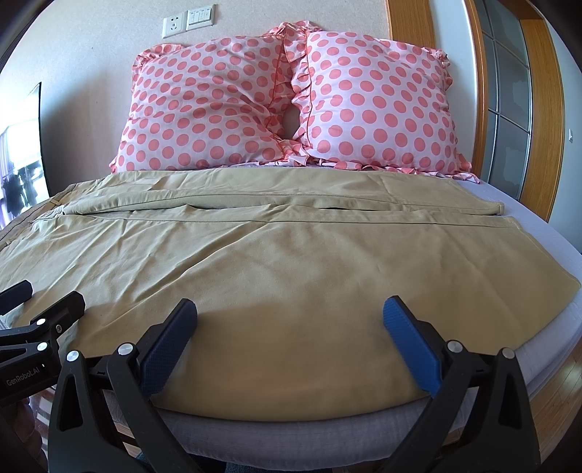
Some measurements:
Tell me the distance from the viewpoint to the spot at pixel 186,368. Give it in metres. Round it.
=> 0.08 m
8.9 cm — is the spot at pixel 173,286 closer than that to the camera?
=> no
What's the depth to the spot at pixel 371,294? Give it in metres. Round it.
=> 0.12 m
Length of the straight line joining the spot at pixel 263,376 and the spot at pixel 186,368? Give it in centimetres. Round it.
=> 4 cm
